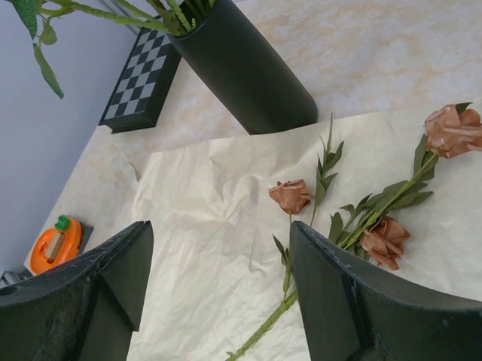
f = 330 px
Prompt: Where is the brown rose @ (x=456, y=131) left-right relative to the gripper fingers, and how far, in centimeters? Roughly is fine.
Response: It's 19 centimeters right.

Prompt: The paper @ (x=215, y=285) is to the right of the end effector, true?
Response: No.

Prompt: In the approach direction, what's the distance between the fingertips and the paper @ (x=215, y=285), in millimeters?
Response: 91 millimeters more.

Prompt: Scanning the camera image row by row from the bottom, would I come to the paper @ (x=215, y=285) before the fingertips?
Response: Yes.

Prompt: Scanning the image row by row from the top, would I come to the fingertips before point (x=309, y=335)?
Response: Yes.

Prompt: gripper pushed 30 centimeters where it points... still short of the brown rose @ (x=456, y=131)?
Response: No.

